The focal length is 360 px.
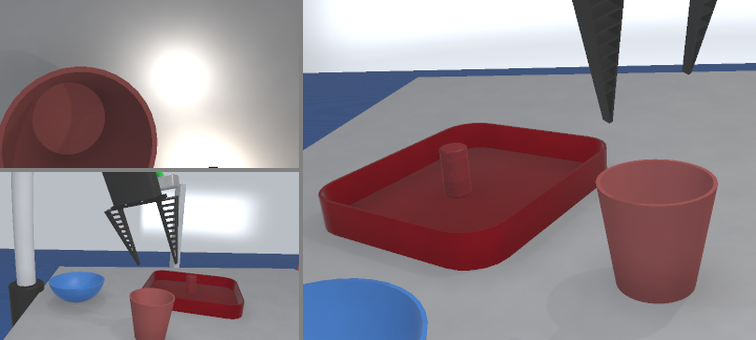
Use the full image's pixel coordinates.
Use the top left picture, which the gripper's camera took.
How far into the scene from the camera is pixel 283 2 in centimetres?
32.6

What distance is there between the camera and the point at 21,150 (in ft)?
0.75

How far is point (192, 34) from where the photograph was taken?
0.30 metres

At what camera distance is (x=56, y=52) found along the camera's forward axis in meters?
0.27

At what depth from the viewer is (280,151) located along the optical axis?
1.109 ft

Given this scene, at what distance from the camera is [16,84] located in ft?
0.88

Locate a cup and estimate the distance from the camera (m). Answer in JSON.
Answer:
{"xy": [76, 147], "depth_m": 0.281}
